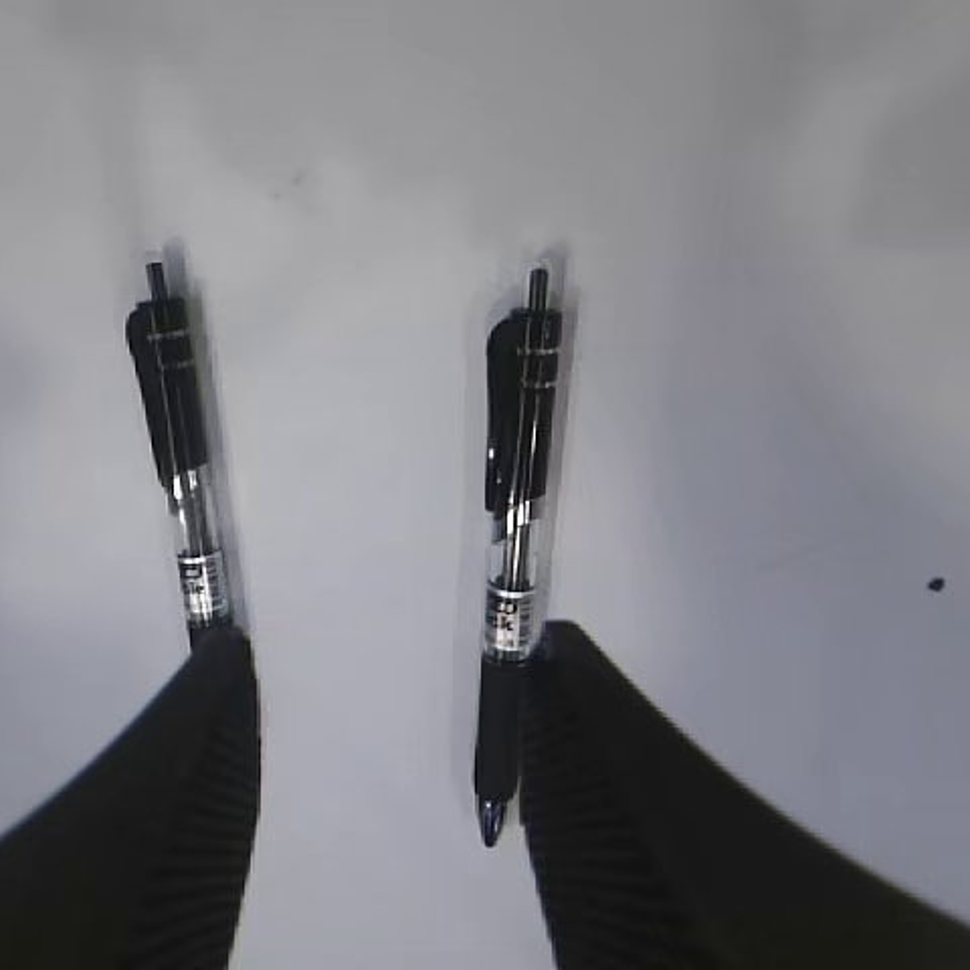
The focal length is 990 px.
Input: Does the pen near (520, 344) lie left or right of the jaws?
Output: right
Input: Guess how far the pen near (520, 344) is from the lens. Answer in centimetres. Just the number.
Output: 21.6
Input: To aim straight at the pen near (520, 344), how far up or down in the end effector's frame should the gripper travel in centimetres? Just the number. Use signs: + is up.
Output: 0.4
